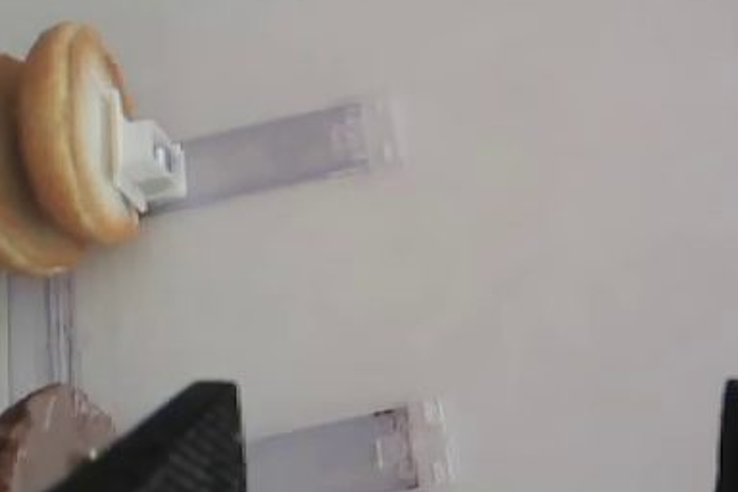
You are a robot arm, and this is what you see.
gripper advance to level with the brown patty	19.2 centimetres
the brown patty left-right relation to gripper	Left
